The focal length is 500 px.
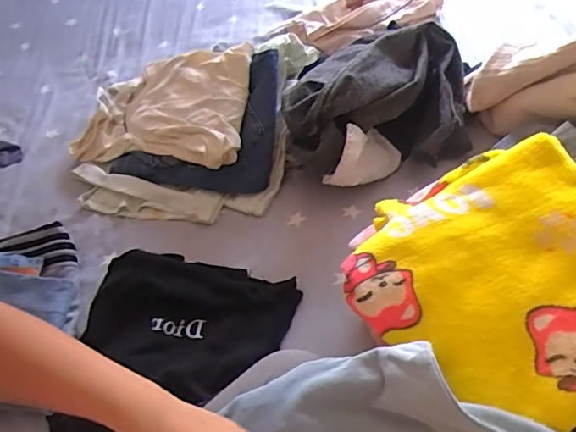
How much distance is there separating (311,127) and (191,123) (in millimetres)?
201

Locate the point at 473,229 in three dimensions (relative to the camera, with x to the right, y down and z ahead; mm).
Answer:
(203, 14, 554)

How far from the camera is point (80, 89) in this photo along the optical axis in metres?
1.087

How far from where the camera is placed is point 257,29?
1163 millimetres

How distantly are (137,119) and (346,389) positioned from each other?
646 millimetres

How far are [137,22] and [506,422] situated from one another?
115.8 centimetres

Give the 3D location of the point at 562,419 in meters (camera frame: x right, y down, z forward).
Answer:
(0.248, 0.184, 0.456)

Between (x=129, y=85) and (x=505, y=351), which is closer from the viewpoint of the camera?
(x=505, y=351)

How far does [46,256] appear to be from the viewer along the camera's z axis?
0.764 meters

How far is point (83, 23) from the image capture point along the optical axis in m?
1.235

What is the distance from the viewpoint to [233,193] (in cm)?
84.6

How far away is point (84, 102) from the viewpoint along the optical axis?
3.490 feet

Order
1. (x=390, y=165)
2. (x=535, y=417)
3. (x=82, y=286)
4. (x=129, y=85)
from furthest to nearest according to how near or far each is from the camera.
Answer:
(x=129, y=85) > (x=390, y=165) > (x=82, y=286) > (x=535, y=417)

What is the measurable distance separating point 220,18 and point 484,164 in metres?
0.837

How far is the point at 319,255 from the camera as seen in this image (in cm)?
77.5

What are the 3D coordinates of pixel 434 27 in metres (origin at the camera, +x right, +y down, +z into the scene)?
(0.257, -0.330, 0.884)

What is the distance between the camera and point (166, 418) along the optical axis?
37.2 centimetres

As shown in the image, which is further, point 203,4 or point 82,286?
point 203,4

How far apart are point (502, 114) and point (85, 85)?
0.849 metres

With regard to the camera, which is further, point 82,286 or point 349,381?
point 82,286

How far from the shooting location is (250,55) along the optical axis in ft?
2.878

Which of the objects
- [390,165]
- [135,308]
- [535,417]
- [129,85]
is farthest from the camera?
[129,85]

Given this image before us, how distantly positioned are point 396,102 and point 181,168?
0.366 meters
